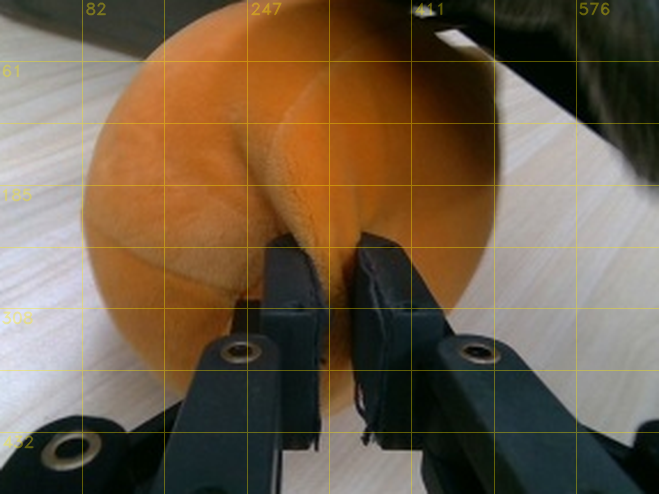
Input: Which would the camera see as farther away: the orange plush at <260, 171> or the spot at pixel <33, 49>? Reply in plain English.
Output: Of the orange plush at <260, 171> and the spot at pixel <33, 49>, the camera is farther from the spot at pixel <33, 49>.
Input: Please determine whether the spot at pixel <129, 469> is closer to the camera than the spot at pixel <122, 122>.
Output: Yes.
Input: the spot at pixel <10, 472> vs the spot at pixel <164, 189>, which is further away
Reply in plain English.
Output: Comparing the spot at pixel <10, 472> with the spot at pixel <164, 189>, the object at greater depth is the spot at pixel <164, 189>.
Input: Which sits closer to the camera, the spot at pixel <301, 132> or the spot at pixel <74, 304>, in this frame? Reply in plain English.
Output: Between the spot at pixel <301, 132> and the spot at pixel <74, 304>, the one more in the foreground is the spot at pixel <301, 132>.
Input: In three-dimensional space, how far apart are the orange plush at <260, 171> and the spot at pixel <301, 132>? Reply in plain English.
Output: The Euclidean distance from the orange plush at <260, 171> to the spot at pixel <301, 132> measures 0.4 in.
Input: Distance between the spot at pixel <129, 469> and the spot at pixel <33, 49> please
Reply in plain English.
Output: Measured in 3D, the distance from the spot at pixel <129, 469> to the spot at pixel <33, 49> is 10.4 in.
